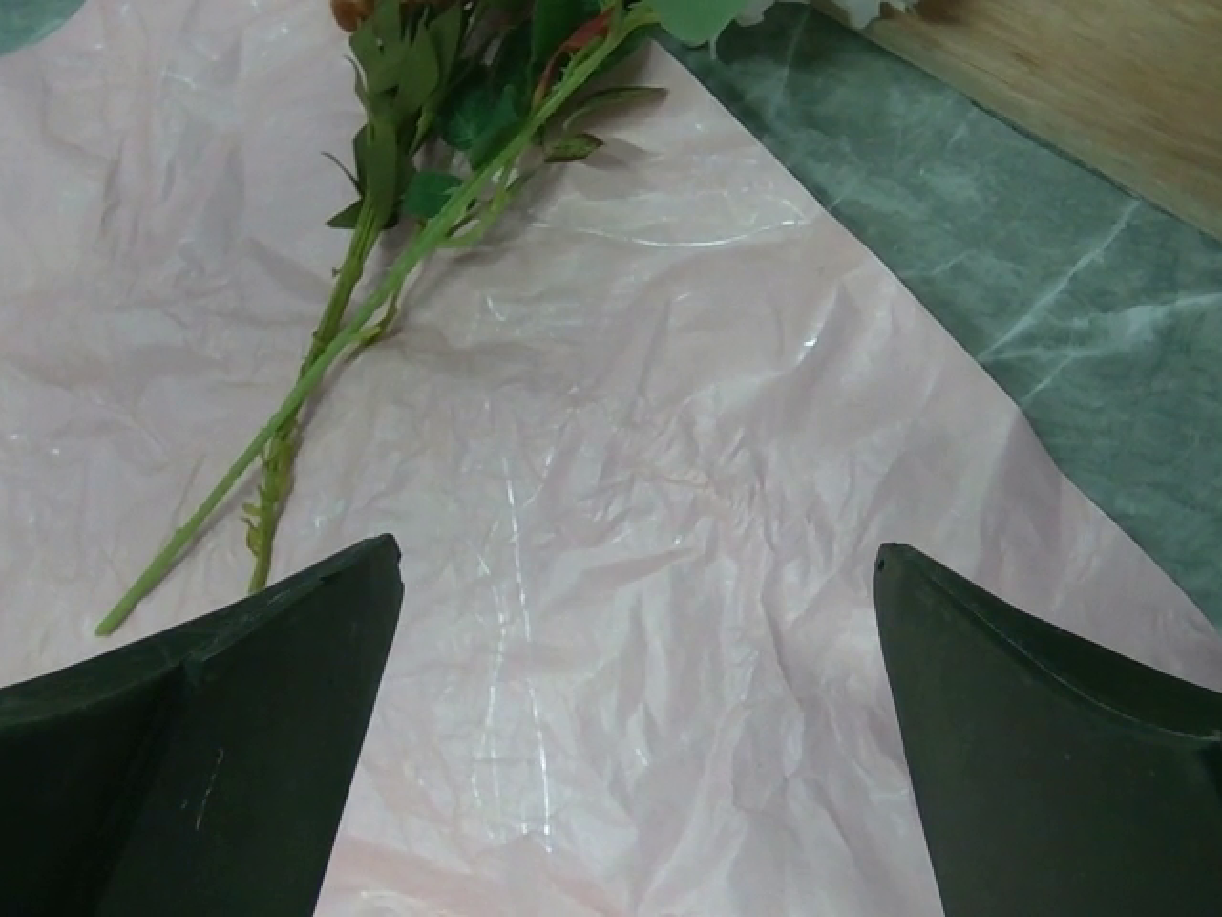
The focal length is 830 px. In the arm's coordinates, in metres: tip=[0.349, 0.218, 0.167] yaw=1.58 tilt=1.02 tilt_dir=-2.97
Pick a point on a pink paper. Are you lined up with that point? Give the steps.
Pink paper: at (669, 409)
Going straight down, the gripper lands at: (754, 559)
Error right in the image ~ -0.031 m
Error up in the image ~ 0.054 m
Image right, in the arm's axes = (cos(yaw), sin(yaw)) = (cos(1.58), sin(1.58)) = (-0.009, 1.000)
Image up, in the arm's axes = (-sin(yaw), cos(yaw)) = (-1.000, -0.009)
Move = error right * image right + error up * image up = -0.031 * (-0.009, 1.000) + 0.054 * (-1.000, -0.009) = (-0.054, -0.031) m
Goal = tip + move = (0.349, 0.218) + (-0.054, -0.031) = (0.295, 0.187) m
Length of the move = sqrt((-0.054)**2 + (-0.031)**2) = 0.062 m
Lined up (within 0.02 m)? 0.062 >= 0.02, so no
